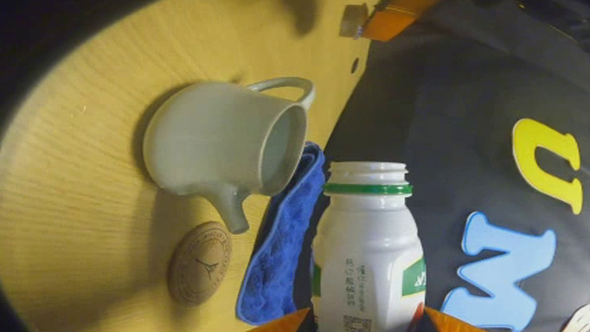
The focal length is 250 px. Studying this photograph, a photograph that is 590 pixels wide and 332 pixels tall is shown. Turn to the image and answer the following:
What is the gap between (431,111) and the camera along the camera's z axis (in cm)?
46.9

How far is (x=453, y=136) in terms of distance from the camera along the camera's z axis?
1.463ft

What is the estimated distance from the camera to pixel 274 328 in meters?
0.101

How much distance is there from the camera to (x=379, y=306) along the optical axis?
0.084 metres

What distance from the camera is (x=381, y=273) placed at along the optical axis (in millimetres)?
87

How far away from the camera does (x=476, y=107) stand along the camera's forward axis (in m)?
0.438

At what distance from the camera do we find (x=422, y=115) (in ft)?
1.551

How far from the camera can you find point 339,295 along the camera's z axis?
0.094 metres

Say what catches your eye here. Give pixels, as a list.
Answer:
- coaster (200, 262)
- lid (353, 20)
- blue cloth (281, 241)
